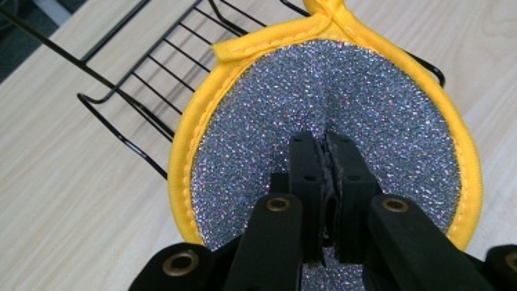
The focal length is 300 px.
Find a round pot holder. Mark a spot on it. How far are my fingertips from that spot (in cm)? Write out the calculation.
Where the fingertips would meet: pixel (318, 162), depth ~ 11.4 cm
Round pot holder: pixel (311, 75), depth ~ 11.4 cm
Forward = object depth - fingertip depth = 11.4 - 11.4 = 0.0 cm
Right of the fingertips ~ -0.3 cm
Down from the fingertips ~ -3.3 cm
Straight-line distance = sqrt(forward**2 + right**2 + down**2) = sqrt(0.0**2 + (-0.3)**2 + (-3.3)**2) = 3.3 cm
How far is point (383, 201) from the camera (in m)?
0.07
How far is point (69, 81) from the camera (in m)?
0.28
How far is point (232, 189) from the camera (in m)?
0.12
